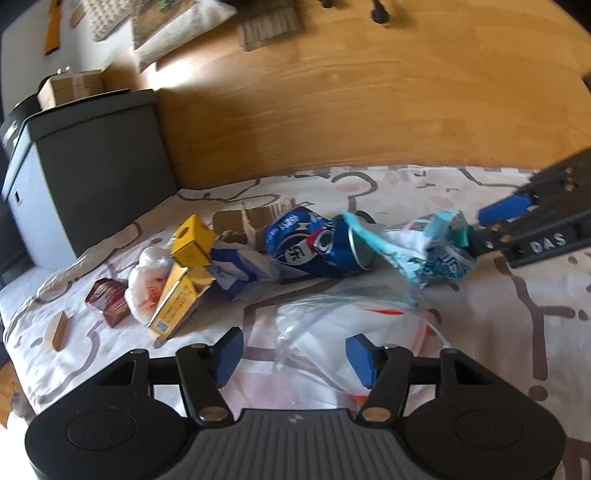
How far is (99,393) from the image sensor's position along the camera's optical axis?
5.8 centimetres

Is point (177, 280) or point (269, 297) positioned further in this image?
point (269, 297)

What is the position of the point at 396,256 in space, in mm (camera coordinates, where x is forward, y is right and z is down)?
(194, 76, -9)

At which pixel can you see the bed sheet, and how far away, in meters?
(499, 332), 0.152 meters

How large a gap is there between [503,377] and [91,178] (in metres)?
0.718

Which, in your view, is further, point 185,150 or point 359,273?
point 185,150

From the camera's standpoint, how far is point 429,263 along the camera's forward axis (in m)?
0.186

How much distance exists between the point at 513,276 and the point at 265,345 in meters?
0.227

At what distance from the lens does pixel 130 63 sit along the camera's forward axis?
540mm

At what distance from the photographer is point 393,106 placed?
436 mm

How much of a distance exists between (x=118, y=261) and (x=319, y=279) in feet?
1.278

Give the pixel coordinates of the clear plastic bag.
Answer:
(355, 325)

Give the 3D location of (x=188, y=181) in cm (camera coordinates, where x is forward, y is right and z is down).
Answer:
(70.1, -29.5, -24.6)

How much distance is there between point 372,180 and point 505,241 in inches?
14.83

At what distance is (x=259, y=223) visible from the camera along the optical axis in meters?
0.352

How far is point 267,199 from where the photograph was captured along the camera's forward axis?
0.526 metres

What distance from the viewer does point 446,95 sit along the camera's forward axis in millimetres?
381

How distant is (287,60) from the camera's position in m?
0.447

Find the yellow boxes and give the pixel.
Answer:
[185, 281]

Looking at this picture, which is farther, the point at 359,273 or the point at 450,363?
the point at 359,273
